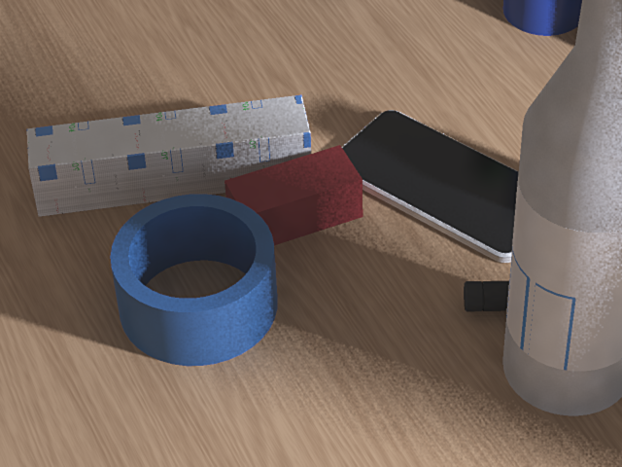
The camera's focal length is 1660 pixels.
In this image, the depth of the phone at column 437, row 181 is roughly 107.9 cm.
In this image, the depth of the box at column 161, row 153 is roughly 105.5 cm.
Measured from the camera, the block at column 302, row 194 is 103.8 cm away.
Measured from the camera, the spot at column 192, row 43 sits behind the spot at column 190, row 283 by 16.6 cm.
A string stretched from the phone at column 437, row 181 to the spot at column 190, row 283 would measure 17.7 cm.
The distance from the camera to the spot at column 297, row 299 is 102.2 cm.
Measured from the camera, the spot at column 147, row 173 is 106.6 cm away.
The picture puts the spot at column 372, row 166 at a depth of 109.1 cm.
